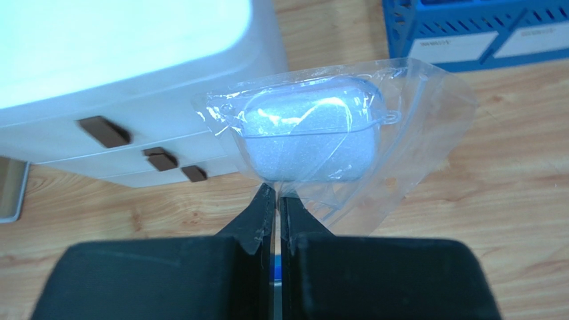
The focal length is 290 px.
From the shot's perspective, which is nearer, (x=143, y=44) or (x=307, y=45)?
(x=143, y=44)

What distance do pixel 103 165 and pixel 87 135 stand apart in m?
0.088

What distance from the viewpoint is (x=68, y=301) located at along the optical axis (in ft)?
0.098

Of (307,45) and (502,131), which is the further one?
(307,45)

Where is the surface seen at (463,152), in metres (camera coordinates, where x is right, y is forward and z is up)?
(0.232, 0.363, 0.007)

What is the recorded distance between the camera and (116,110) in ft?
0.646

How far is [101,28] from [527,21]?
0.395 metres

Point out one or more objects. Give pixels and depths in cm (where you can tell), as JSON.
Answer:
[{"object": "clear plastic bag", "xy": [427, 133]}, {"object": "desk", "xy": [501, 167], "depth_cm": 35.1}, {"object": "pale blue rounded case", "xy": [310, 137], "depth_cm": 11.7}]

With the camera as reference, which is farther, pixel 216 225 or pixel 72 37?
pixel 216 225

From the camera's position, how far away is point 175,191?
0.415 metres

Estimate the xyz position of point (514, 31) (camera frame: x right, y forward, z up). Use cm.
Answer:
(25.5, 31.2, 13.8)

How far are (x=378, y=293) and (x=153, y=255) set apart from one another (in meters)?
0.025

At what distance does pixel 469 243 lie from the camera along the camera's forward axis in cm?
33.6

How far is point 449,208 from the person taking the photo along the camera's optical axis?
1.145 ft

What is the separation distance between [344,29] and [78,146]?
0.380m

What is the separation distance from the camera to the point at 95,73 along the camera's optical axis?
17.2cm

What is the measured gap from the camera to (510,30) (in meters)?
0.310

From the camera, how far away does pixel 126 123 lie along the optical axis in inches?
8.54
